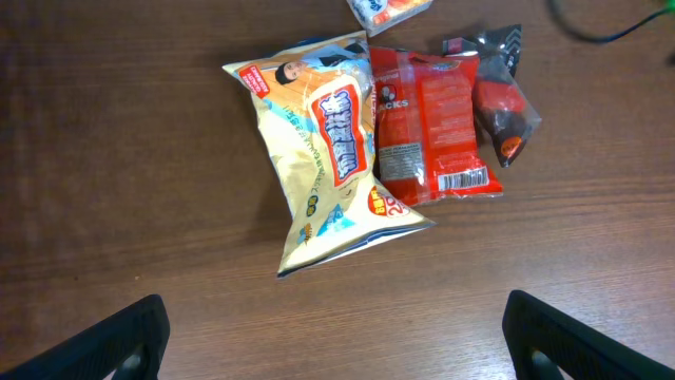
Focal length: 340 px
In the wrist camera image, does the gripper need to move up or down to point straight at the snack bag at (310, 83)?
Direction: up.
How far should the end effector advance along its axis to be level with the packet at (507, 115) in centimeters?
25.7 centimeters or so.
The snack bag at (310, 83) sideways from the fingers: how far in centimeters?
My estimate is 2.3 centimeters left.
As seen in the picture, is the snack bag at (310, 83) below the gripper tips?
No.
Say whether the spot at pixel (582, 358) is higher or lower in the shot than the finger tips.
In the shot, the spot at pixel (582, 358) appears lower than the finger tips.
